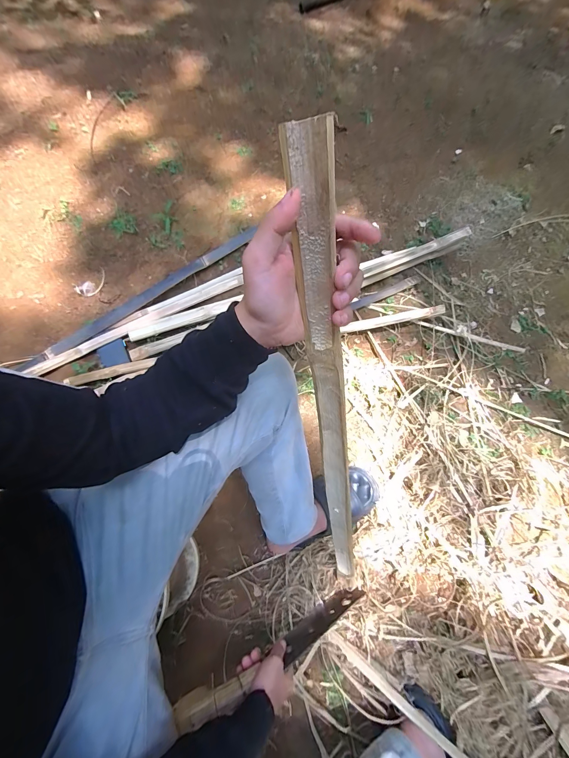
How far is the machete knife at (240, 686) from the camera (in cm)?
54.3
